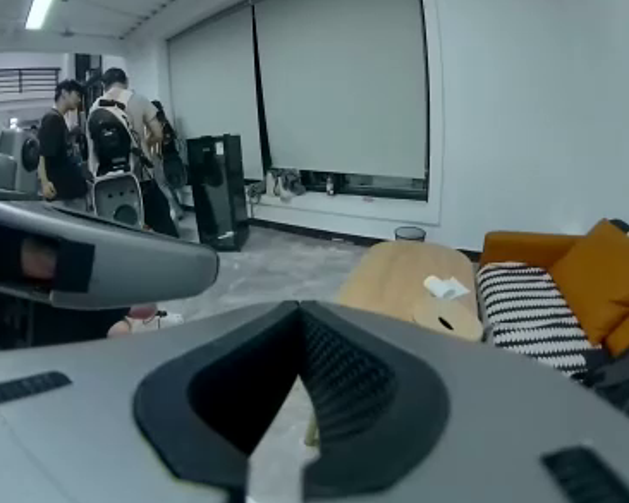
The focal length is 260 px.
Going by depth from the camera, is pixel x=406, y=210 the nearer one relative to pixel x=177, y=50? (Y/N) Y
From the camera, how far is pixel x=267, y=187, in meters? 2.61
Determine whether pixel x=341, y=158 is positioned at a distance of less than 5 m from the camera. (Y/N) Y
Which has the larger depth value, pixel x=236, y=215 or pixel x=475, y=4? pixel x=236, y=215
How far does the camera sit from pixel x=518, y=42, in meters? 1.06
